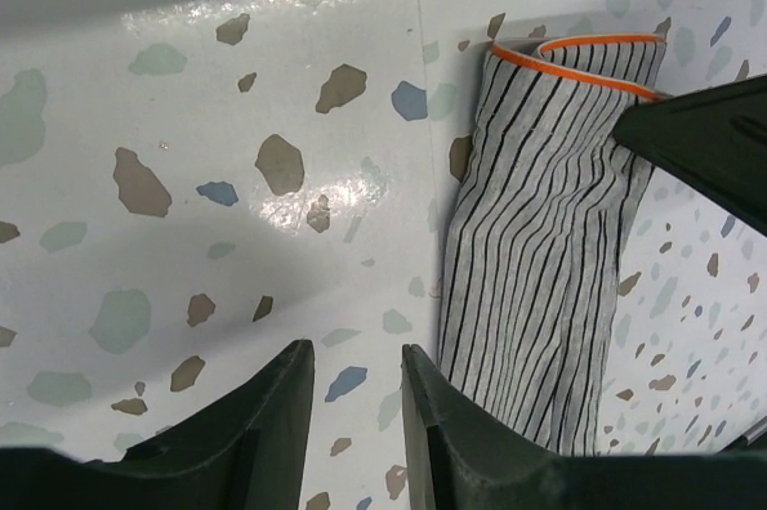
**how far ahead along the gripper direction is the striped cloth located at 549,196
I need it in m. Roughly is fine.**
0.07 metres

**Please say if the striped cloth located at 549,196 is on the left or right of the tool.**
right

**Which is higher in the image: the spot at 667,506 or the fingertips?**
the fingertips

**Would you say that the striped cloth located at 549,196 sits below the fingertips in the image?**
no

